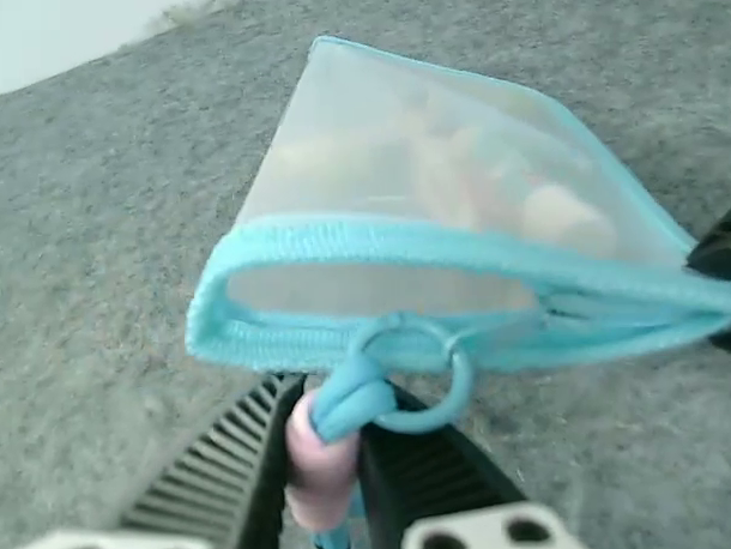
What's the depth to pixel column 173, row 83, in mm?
332 mm

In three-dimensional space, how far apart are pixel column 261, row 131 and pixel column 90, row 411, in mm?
162 mm

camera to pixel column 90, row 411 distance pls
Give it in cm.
21.5 cm

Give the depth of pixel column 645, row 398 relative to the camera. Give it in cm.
18.3 cm

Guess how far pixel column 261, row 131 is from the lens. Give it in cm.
29.3 cm

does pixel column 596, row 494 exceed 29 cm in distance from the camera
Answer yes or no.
no

